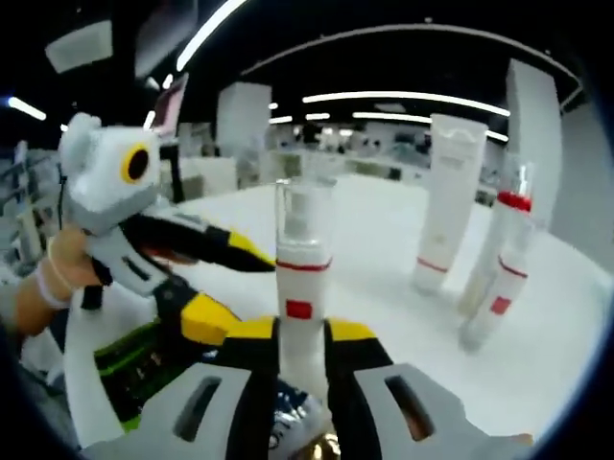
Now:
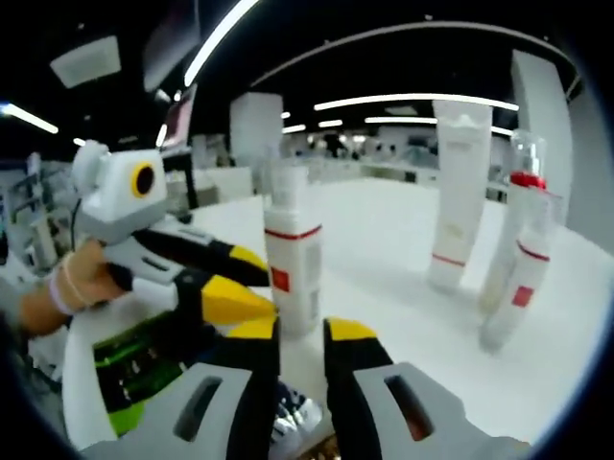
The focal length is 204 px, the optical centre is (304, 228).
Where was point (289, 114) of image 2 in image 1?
[277, 105]
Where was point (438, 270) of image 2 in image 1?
[422, 274]
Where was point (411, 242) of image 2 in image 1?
[396, 244]
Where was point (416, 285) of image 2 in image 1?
[401, 286]
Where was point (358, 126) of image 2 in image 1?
[345, 121]
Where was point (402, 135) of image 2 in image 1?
[389, 131]
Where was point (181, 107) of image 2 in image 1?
[171, 97]
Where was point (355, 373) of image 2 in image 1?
on the gripper
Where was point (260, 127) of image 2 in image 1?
[247, 117]
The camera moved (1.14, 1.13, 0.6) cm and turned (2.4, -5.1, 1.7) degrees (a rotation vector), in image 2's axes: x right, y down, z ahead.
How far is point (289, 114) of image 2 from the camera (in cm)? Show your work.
Match in image 1: (277, 105)
Lens distortion: too large to triangulate
Depth by eye ~ 480.2 cm
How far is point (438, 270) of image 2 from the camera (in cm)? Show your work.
Match in image 1: (422, 274)
Lens distortion: too large to triangulate
Depth by eye ~ 17.0 cm
